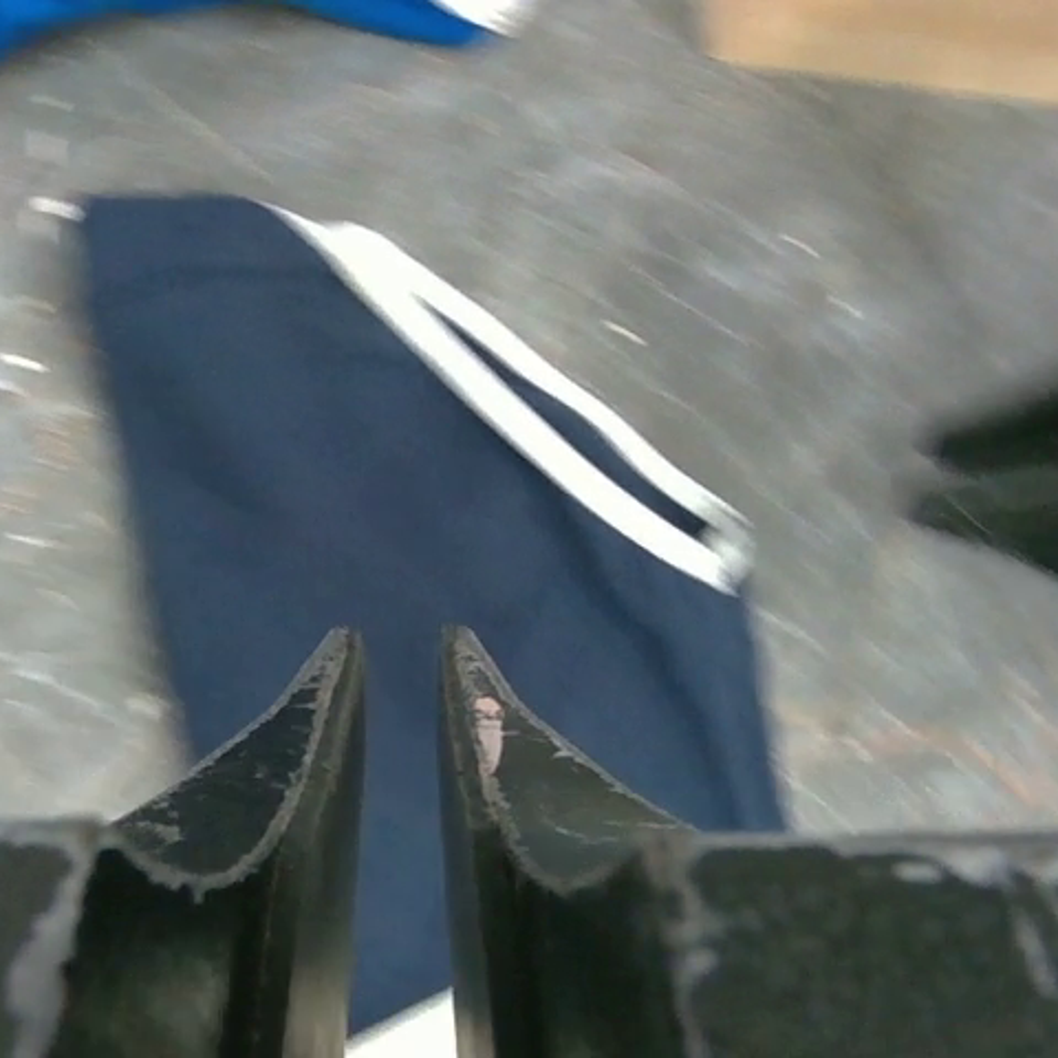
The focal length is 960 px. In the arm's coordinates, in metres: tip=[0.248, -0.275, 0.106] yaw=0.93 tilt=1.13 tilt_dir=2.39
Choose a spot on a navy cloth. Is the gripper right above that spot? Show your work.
Navy cloth: pixel (340, 505)
Going straight down, the gripper lands at: (313, 691)
Offset right in the image ≈ 0.005 m
Offset up in the image ≈ 0.046 m
Image right, in the arm's axes = (cos(yaw), sin(yaw)) = (cos(0.93), sin(0.93)) = (0.598, 0.802)
Image up, in the arm's axes = (-sin(yaw), cos(yaw)) = (-0.802, 0.598)
Move = offset right × image right + offset up × image up = 0.005 × (0.598, 0.802) + 0.046 × (-0.802, 0.598) = (-0.034, 0.032) m
New position = tip + move = (0.248, -0.275) + (-0.034, 0.032) = (0.214, -0.243) m
Distance to move = √((-0.034)² + 0.032²) = 0.047 m
Lined up (within 0.02 m)? 0.047 ≥ 0.02, so no
